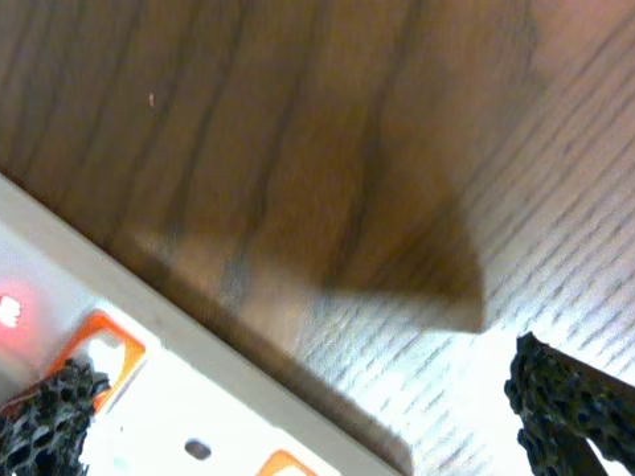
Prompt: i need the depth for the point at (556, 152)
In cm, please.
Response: 10.5 cm

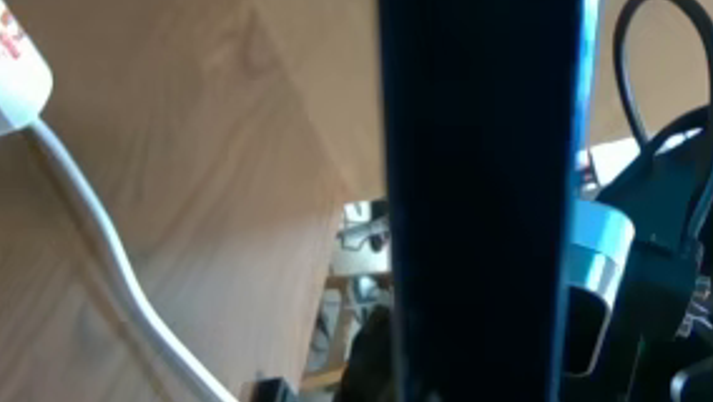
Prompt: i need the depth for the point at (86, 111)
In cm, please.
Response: 61.5 cm

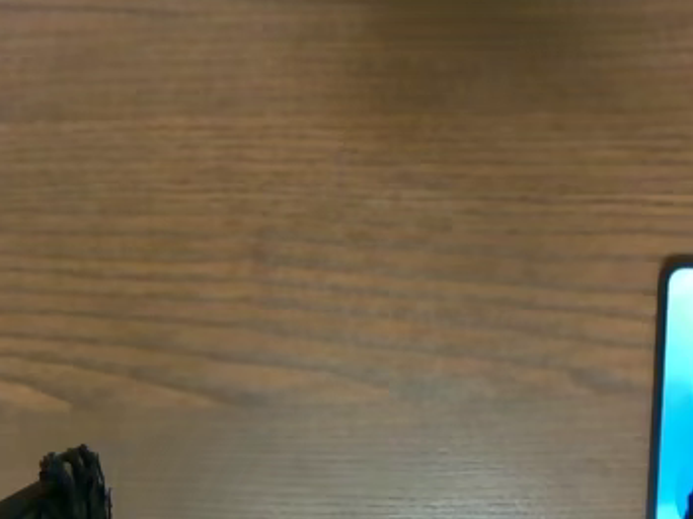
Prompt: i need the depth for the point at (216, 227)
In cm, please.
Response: 32.0 cm

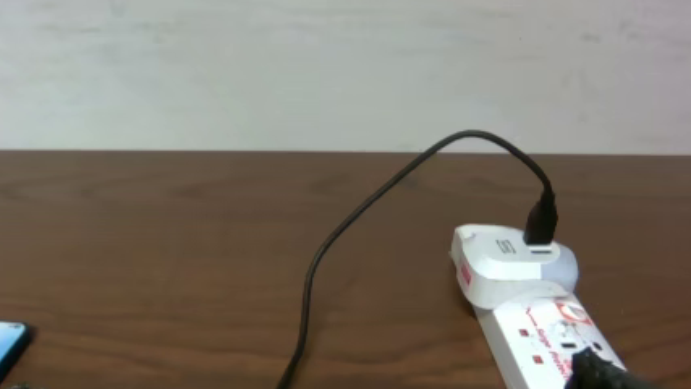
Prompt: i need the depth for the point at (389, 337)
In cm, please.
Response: 35.4 cm

